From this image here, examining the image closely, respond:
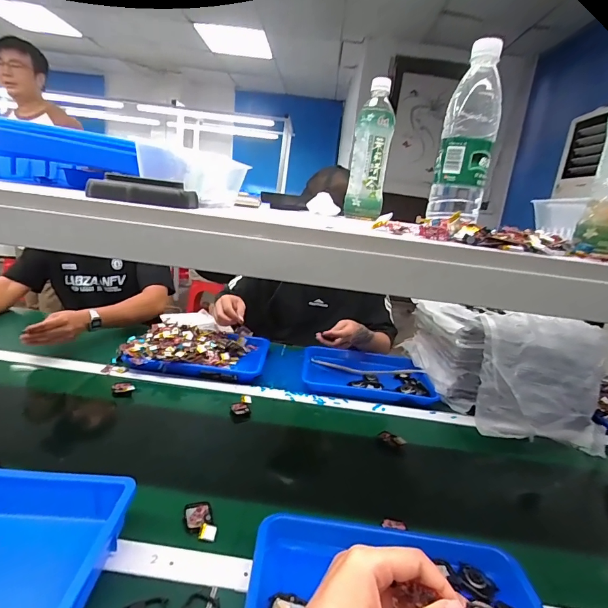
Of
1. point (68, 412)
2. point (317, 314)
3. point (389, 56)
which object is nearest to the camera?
point (317, 314)

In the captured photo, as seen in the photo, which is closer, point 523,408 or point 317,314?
point 523,408

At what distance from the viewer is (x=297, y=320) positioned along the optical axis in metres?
1.154

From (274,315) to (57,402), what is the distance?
0.768 meters

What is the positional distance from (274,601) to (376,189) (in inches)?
22.06

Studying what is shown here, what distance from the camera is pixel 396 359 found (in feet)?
3.408

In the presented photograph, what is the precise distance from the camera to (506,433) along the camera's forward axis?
723 mm

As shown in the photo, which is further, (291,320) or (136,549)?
(291,320)

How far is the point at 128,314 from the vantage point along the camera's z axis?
1015mm

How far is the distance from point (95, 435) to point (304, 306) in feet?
2.798

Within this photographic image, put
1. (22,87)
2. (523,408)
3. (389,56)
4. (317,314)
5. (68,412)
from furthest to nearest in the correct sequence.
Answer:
(389,56), (22,87), (68,412), (317,314), (523,408)

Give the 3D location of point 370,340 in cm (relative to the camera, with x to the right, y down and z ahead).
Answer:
(17.3, 9.5, 101.2)

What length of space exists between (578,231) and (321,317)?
76.2 centimetres

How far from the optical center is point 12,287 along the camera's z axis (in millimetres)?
1124

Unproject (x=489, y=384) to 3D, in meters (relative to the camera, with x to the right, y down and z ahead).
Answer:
(0.348, 0.151, 0.726)

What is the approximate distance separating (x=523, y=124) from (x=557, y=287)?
155.7 centimetres

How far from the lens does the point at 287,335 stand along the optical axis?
117.5 centimetres

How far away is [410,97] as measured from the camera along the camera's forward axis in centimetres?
218.7

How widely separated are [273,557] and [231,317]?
57.3 centimetres

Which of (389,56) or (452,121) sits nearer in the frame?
(452,121)

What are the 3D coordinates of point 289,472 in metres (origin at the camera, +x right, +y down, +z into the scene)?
(-0.046, 0.529, 1.213)

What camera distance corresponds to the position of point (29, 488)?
49.2 cm

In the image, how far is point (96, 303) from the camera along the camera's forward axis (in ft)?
4.078
